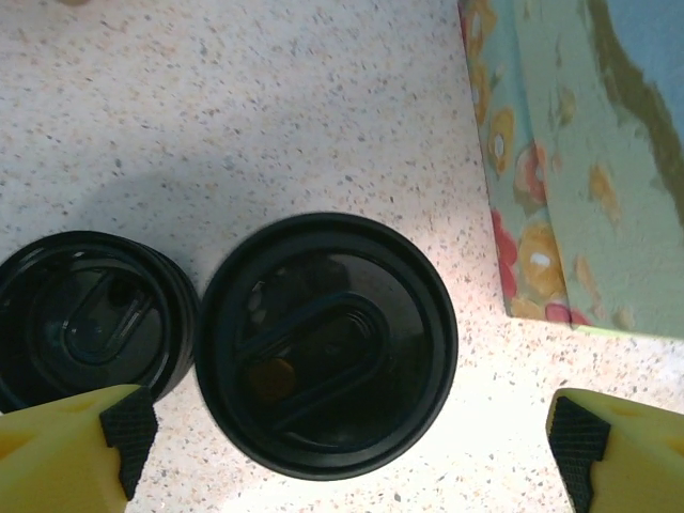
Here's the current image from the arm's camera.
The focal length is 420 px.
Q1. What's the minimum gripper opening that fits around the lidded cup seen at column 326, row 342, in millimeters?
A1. About 84 millimeters.

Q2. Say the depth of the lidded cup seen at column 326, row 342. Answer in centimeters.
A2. Maybe 13.1 centimeters.

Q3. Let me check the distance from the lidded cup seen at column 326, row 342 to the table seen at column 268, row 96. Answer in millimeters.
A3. roughly 180 millimeters

